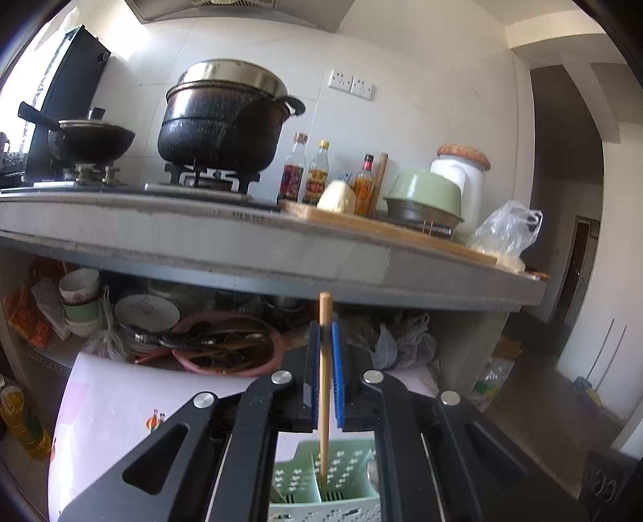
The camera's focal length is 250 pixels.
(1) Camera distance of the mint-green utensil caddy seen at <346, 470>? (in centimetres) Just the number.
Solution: 20.0
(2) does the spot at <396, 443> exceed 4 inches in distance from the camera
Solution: no
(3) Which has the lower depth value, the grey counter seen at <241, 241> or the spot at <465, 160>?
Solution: grey counter seen at <241, 241>
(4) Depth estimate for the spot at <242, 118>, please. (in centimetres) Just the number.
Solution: 36.5
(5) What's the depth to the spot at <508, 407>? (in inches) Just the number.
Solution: 41.0
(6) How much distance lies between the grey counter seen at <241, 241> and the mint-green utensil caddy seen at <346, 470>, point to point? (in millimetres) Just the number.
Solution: 291
